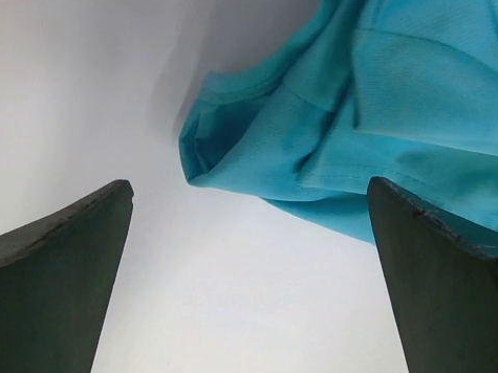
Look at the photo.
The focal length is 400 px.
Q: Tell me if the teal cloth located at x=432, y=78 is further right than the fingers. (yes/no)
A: Yes
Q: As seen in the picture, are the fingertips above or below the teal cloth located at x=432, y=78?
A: Below
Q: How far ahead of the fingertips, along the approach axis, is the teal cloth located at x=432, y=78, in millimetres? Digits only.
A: 37
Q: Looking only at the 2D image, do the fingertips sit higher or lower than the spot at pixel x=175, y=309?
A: Higher
